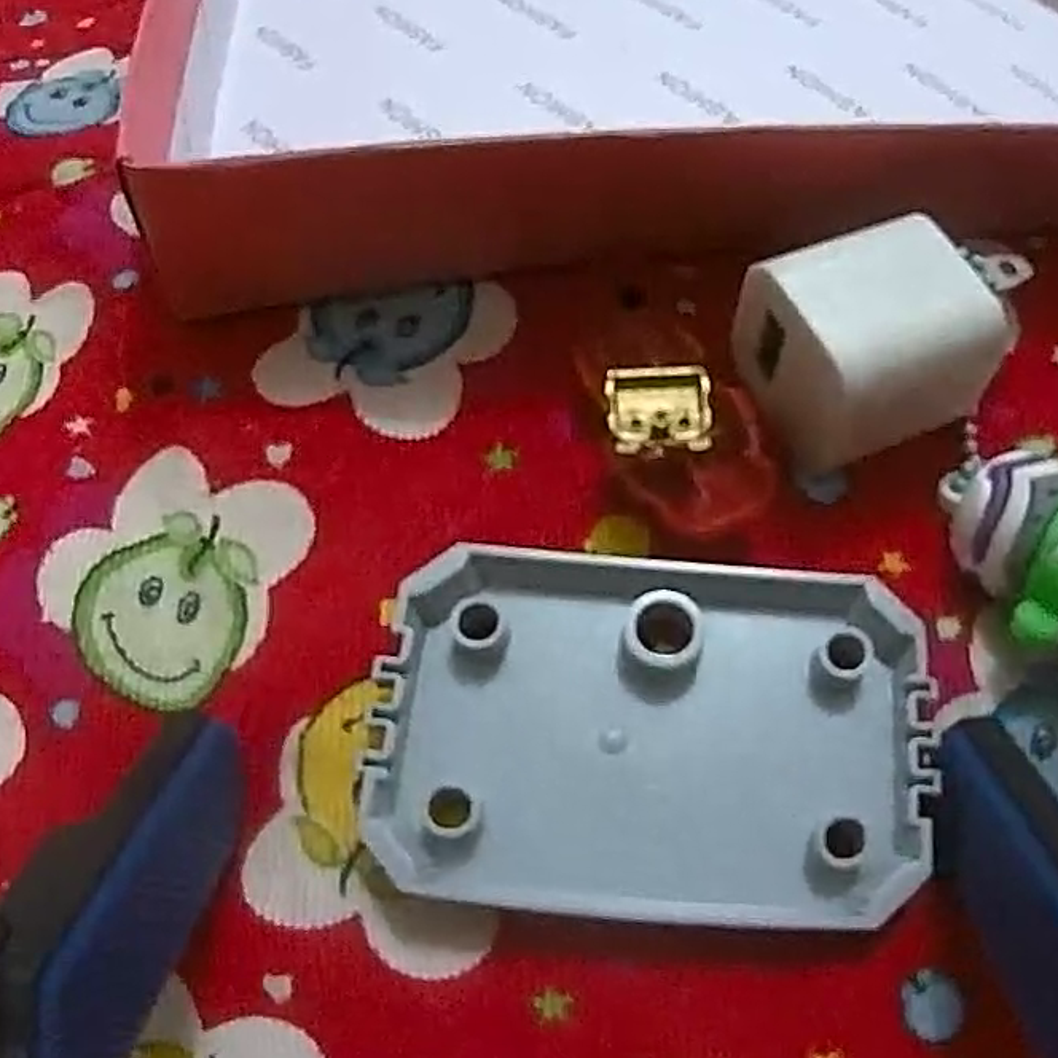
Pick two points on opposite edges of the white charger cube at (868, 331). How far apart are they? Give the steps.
Real size: about 2.9 cm
Edges: (833, 237), (909, 437)
Size in the image = sqrt((909 - 833)^2 + (437 - 237)^2) = 214 px
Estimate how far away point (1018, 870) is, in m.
0.083
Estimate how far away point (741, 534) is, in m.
0.131
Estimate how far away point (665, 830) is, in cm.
10.5
